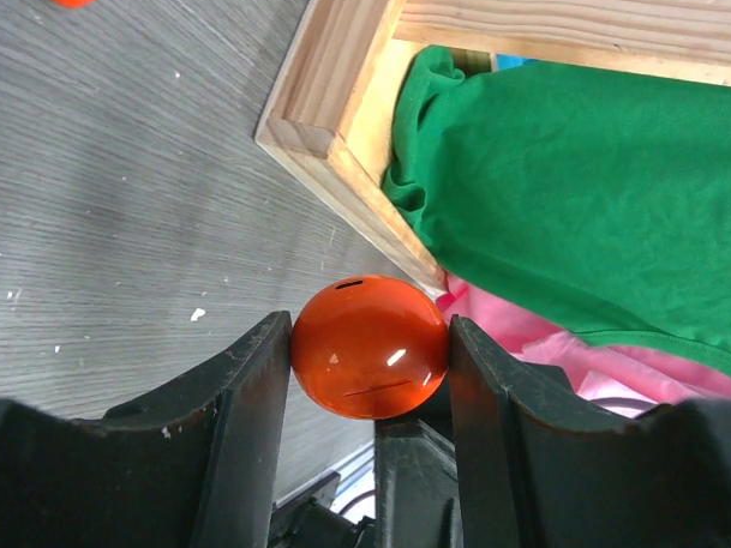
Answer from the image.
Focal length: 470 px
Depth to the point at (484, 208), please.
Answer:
48.8 cm
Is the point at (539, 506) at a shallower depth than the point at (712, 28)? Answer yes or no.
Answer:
yes
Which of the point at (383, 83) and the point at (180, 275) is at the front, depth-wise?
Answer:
the point at (180, 275)
